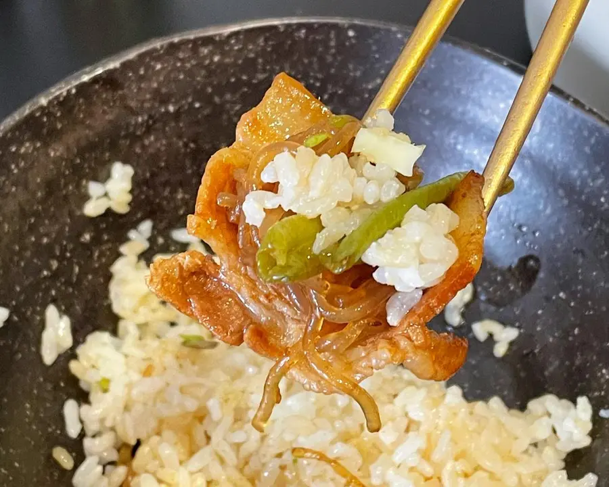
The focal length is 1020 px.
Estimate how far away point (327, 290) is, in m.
0.203
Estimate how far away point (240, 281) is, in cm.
21.4
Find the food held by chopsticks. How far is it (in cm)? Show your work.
Pixel: (327, 249)
Edge pixels: (208, 163), (465, 350)
Apparent size = √((465 − 208)² + (350 − 163)²) = 318 px
Real size ≈ 6.4 cm
Distance from the camera = focal length × real size / apparent size = 1020 × 6.4 / 318 = 20.5 cm
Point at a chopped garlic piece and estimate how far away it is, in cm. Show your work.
Pixel: (388, 149)
Edge pixels: (355, 136), (417, 159)
Apparent size = √((417 − 355)² + (159 − 136)²) = 66 px
Real size ≈ 1.3 cm
Distance from the camera = focal length × real size / apparent size = 1020 × 1.3 / 66 = 20.1 cm
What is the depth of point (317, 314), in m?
0.206
